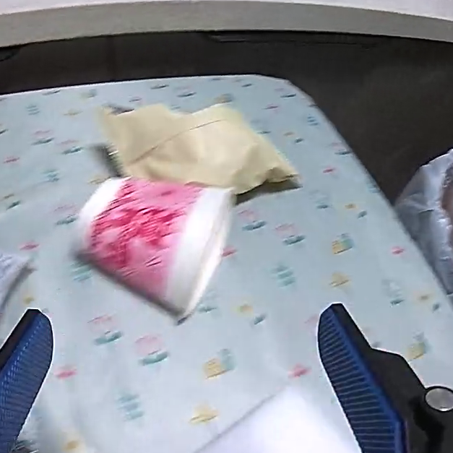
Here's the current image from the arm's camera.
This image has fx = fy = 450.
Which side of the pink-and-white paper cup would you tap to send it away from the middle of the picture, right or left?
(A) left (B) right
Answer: (B) right
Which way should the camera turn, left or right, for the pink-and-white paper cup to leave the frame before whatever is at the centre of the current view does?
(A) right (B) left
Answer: (A) right
